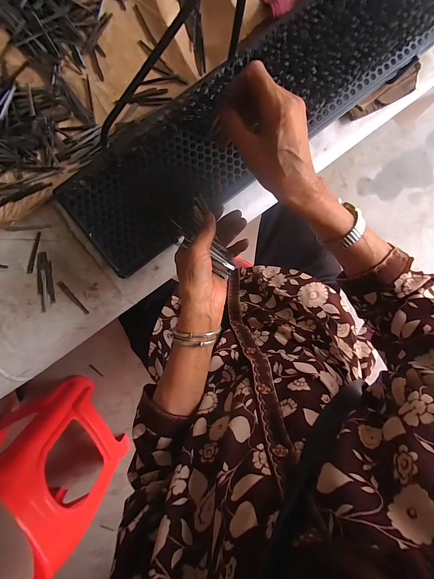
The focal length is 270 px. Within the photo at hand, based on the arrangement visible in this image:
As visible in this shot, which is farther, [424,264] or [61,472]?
[424,264]

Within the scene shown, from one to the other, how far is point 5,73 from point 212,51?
307 mm

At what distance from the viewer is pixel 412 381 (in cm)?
25.5

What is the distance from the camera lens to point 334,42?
1.141 feet

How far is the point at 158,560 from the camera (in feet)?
0.662

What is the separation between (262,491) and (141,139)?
409 mm

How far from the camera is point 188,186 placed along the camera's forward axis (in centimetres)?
37.1

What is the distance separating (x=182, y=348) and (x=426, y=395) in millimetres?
236

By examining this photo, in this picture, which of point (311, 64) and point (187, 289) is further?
point (311, 64)

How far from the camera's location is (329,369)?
339mm

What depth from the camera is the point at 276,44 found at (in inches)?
13.46

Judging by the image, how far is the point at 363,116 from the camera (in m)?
0.445

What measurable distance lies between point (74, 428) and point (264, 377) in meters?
1.120

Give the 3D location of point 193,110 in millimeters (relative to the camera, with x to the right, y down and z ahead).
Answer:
(-30, -231, 344)

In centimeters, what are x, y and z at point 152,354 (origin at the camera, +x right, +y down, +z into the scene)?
(-11.7, 11.7, 48.3)

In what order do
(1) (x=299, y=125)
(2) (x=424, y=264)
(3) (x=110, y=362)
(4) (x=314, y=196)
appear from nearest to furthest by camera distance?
(1) (x=299, y=125) < (4) (x=314, y=196) < (3) (x=110, y=362) < (2) (x=424, y=264)

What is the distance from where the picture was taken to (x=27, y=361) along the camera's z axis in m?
0.447

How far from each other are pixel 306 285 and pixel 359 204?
0.808 meters

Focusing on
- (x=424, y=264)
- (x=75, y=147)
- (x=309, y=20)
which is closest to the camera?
(x=309, y=20)

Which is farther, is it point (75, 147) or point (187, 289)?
point (75, 147)

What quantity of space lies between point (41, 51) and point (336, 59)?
41.9 centimetres

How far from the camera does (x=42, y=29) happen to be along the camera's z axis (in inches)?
14.78

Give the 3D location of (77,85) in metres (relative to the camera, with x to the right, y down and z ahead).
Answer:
(-0.210, -0.306, 0.401)
